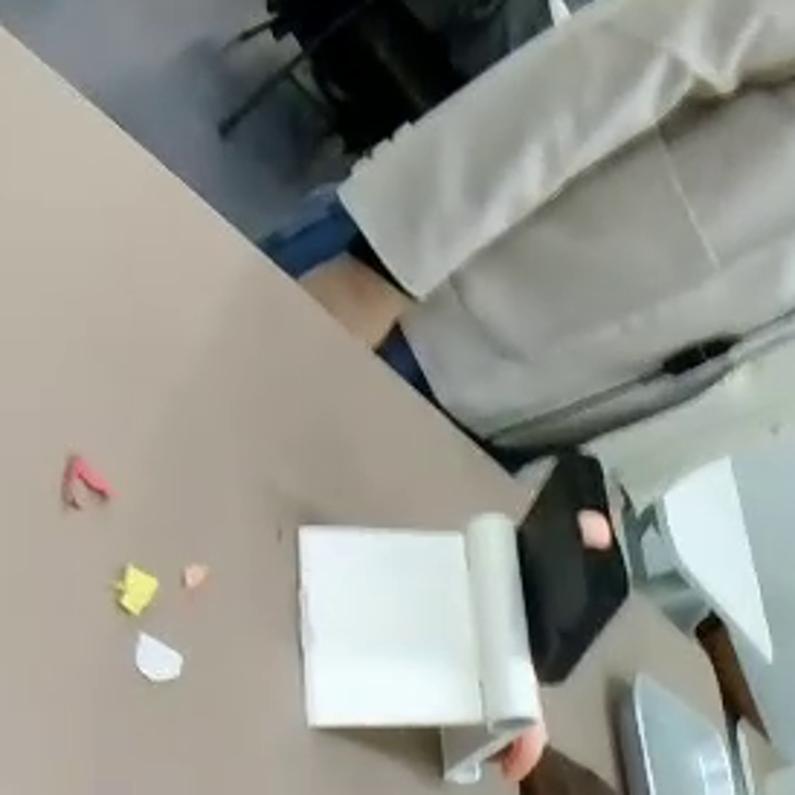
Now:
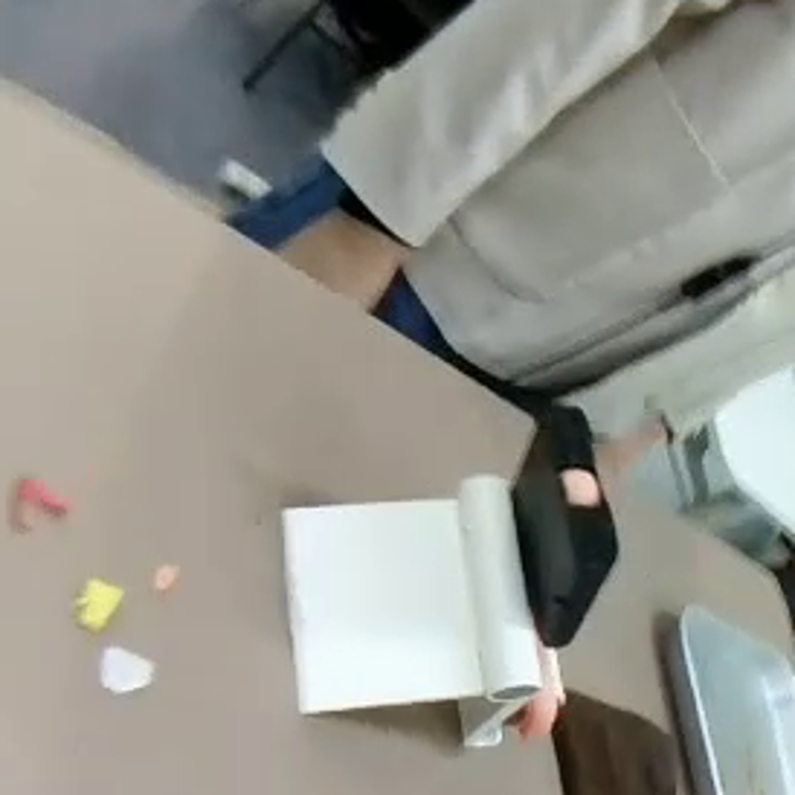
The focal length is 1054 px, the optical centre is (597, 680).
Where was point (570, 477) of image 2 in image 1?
[585, 518]
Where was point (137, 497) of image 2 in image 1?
[171, 494]
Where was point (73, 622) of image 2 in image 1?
[113, 603]
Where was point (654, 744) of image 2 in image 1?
out of view
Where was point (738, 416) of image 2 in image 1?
[679, 501]
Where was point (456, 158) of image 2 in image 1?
[470, 214]
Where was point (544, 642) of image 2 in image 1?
[539, 678]
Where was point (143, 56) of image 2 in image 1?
[127, 90]
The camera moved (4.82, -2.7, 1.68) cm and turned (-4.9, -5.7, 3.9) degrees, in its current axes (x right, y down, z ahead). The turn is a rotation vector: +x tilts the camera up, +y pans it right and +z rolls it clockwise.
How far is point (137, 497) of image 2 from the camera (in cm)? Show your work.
Match in image 1: (171, 494)
Lens distortion: too large to triangulate
Estimated depth ~ 40.8 cm
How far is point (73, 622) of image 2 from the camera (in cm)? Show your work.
Match in image 1: (113, 603)
Lens distortion: too large to triangulate
Estimated depth ~ 36.3 cm
